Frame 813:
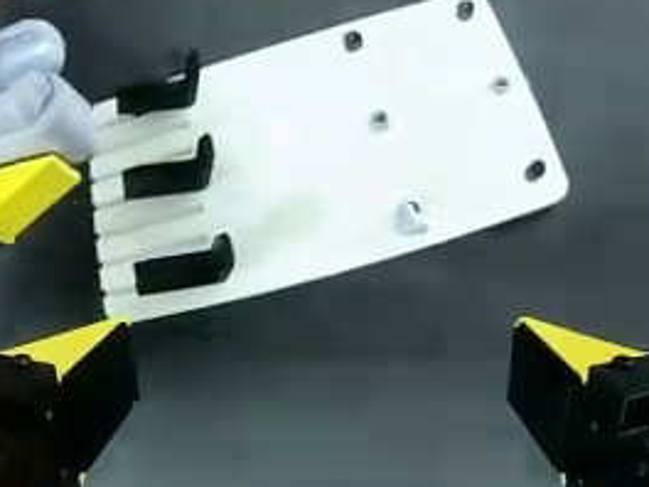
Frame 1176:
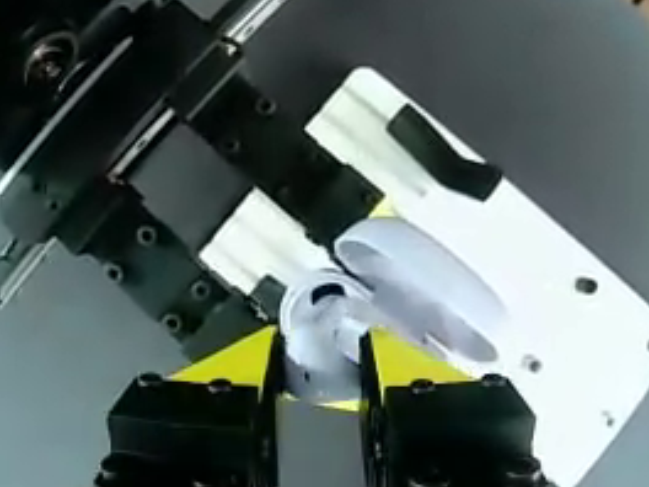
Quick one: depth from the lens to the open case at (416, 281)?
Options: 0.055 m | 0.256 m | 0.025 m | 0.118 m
0.118 m
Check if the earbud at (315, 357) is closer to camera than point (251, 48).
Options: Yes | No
Yes
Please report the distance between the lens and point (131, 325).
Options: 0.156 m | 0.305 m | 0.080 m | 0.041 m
0.305 m
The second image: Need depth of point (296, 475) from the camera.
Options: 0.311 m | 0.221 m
0.311 m
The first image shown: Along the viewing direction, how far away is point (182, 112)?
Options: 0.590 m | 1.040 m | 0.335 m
0.335 m
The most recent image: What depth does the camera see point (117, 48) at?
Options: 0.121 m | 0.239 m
0.121 m
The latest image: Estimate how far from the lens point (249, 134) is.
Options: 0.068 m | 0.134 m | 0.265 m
0.134 m
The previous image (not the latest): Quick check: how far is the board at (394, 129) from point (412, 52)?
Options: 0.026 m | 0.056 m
0.056 m
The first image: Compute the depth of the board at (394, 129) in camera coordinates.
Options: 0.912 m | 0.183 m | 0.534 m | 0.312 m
0.312 m
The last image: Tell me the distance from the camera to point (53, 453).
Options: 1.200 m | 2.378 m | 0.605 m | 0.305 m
0.305 m
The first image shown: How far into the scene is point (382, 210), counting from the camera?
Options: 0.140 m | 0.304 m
0.304 m
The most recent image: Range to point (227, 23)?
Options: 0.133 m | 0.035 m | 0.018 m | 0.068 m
0.133 m
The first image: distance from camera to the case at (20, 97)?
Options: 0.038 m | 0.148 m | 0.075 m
0.148 m
